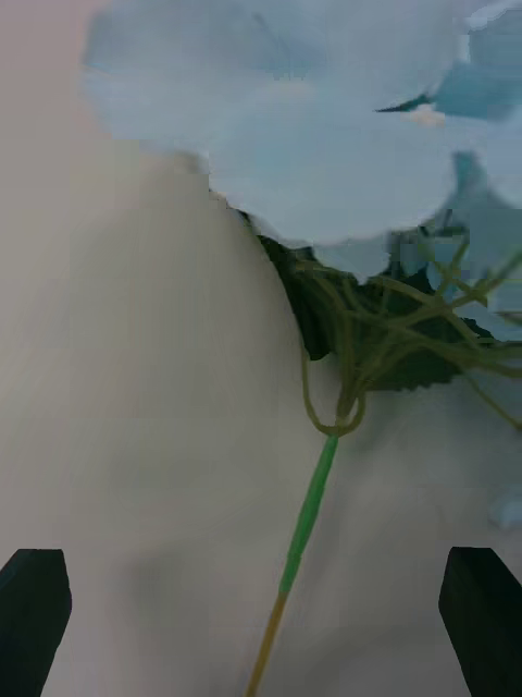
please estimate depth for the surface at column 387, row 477 ~0.148 m
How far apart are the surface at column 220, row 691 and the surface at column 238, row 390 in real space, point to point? ~0.095 m
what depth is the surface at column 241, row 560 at ~0.140 m
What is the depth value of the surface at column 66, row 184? ~0.159 m
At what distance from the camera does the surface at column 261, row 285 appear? ~0.157 m
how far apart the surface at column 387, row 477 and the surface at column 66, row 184 ~0.159 m
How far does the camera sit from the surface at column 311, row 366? ~0.153 m
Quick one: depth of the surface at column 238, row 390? ~0.150 m
